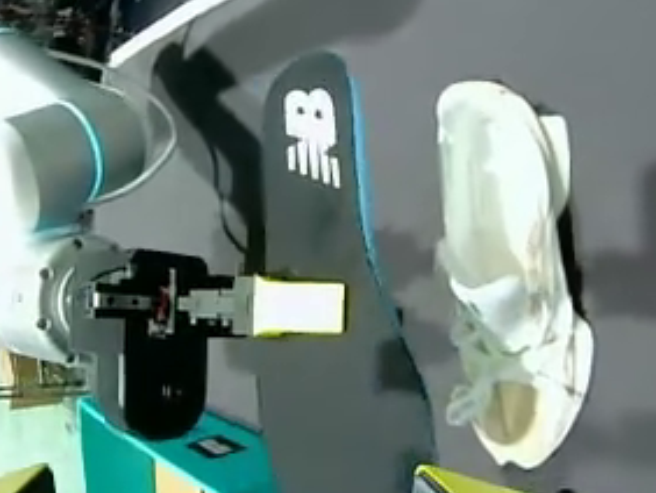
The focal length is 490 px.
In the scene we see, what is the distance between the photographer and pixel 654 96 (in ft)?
1.040

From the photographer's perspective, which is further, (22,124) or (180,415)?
(22,124)

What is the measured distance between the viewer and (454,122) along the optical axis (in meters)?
0.328

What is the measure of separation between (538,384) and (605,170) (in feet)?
0.579

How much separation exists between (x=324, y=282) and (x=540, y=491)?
0.306 metres

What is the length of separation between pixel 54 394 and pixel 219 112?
2.646 meters

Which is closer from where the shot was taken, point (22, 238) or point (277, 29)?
point (22, 238)

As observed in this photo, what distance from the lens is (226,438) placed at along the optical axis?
0.562 m

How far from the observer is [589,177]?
357mm

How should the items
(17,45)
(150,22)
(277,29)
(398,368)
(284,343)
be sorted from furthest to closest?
(150,22), (277,29), (17,45), (284,343), (398,368)

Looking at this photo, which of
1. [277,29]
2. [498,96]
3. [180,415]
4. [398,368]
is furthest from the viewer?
[277,29]

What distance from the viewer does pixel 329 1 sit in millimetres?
537

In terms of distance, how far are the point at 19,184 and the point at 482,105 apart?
0.336m

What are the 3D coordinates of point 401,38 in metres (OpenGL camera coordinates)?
(0.080, 0.215, -0.475)

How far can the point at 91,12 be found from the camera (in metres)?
2.688

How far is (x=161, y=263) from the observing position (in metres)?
0.269

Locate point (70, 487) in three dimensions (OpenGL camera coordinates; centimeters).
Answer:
(-182.7, -173.0, -289.7)

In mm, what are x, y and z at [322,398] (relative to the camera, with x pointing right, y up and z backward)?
(-2, -68, -214)

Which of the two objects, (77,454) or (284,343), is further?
(77,454)

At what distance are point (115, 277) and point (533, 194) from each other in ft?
0.834

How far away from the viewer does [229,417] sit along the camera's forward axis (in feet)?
2.040

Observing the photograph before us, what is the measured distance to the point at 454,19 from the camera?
17.13 inches

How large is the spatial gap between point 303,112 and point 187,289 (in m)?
0.108
